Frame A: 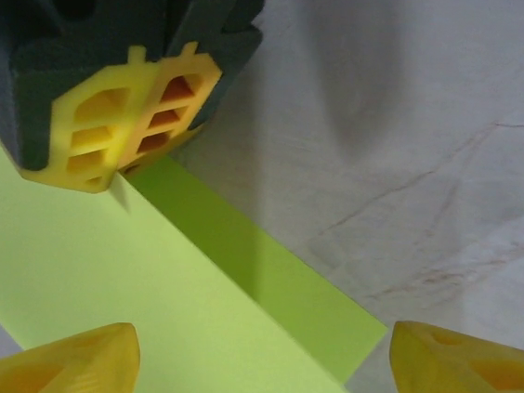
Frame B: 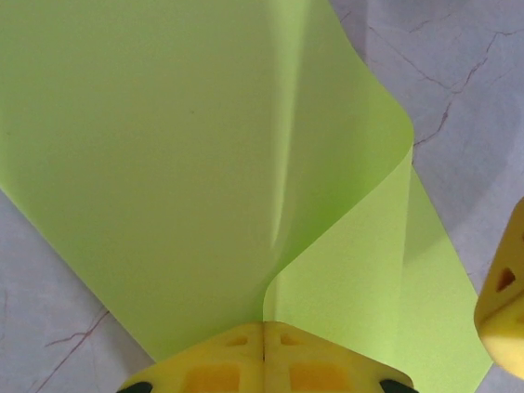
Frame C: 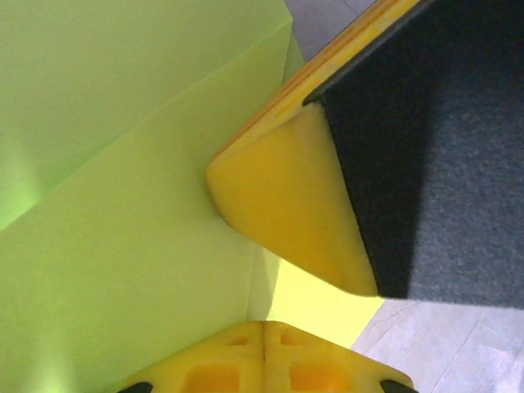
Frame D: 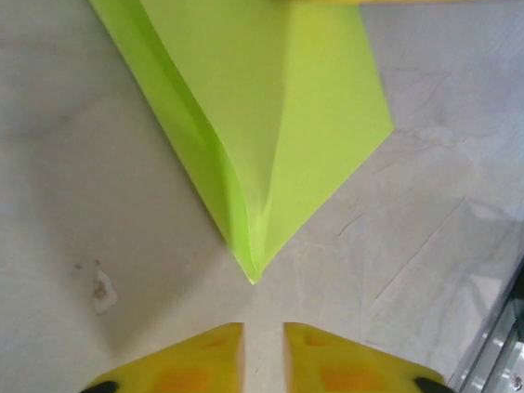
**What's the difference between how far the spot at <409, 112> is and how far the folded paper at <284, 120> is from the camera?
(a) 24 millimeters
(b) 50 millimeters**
(b)

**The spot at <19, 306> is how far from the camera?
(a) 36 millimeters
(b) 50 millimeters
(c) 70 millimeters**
(c)

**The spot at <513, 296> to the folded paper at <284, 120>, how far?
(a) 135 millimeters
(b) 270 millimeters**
(b)

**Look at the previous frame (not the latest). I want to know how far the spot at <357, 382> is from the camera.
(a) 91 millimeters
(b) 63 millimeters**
(b)

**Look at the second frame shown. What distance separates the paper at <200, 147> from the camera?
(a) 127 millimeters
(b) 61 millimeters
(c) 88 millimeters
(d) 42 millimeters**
(c)

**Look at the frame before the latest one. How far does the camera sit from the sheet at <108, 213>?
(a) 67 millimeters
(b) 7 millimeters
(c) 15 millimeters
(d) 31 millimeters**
(a)

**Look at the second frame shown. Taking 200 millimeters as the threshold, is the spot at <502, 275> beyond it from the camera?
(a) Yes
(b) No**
(b)

